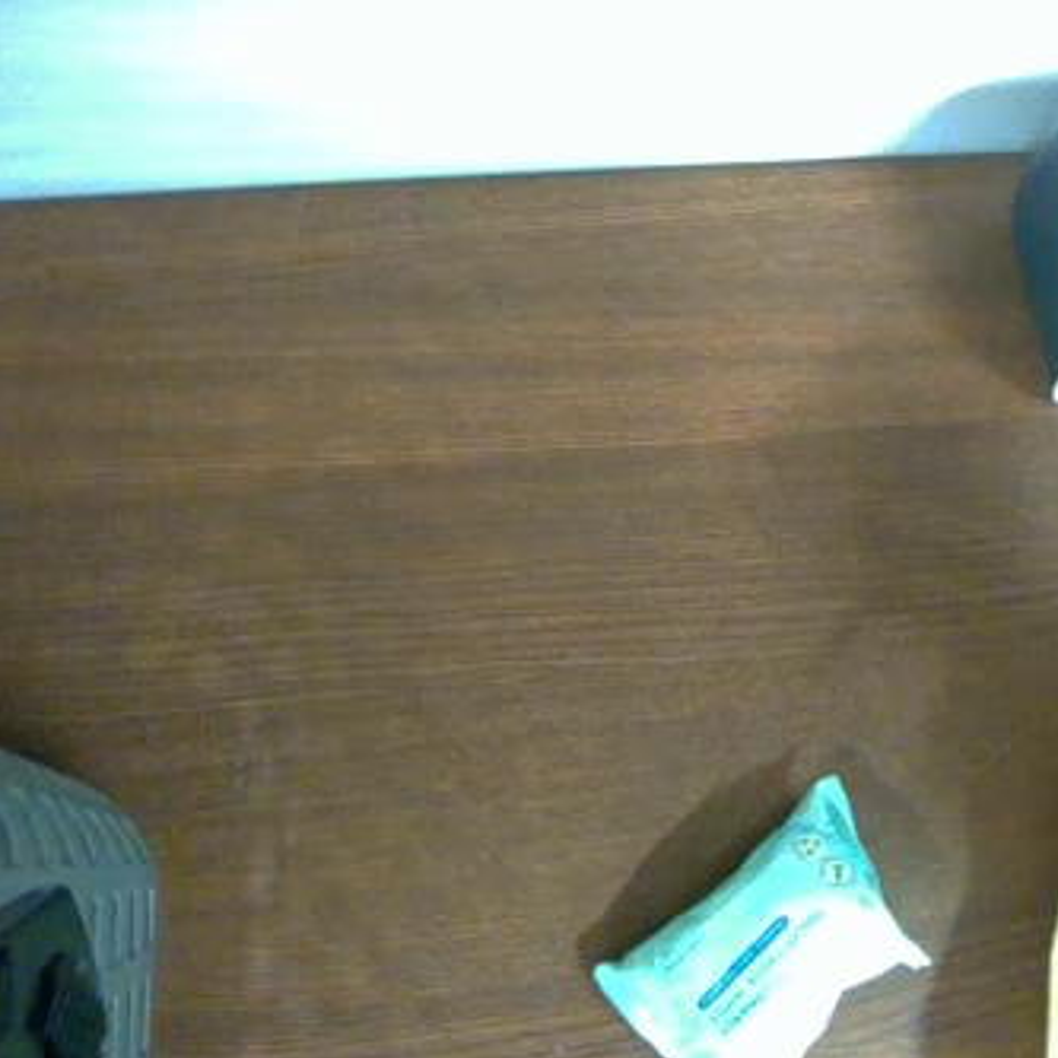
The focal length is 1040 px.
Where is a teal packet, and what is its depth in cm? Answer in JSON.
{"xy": [725, 989], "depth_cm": 41.6}
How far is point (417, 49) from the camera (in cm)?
43.5
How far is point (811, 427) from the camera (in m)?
0.50
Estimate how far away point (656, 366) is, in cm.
50.3
